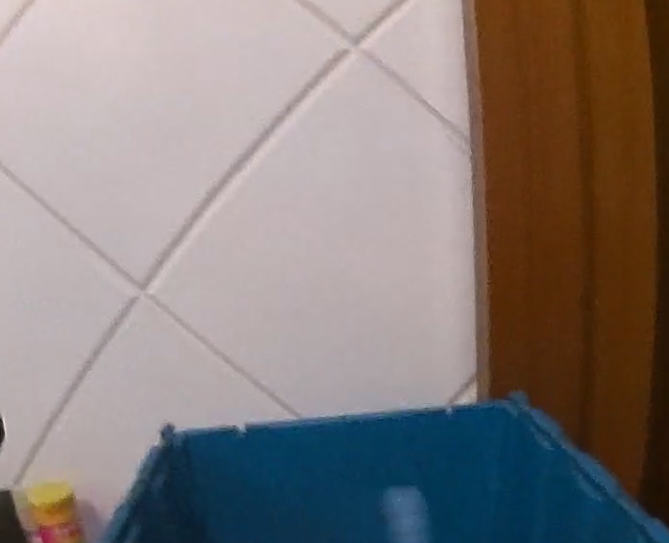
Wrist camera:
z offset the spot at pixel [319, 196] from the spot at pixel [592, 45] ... 6 in
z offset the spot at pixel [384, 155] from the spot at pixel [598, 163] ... 6 in
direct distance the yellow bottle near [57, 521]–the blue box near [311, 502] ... 14 in
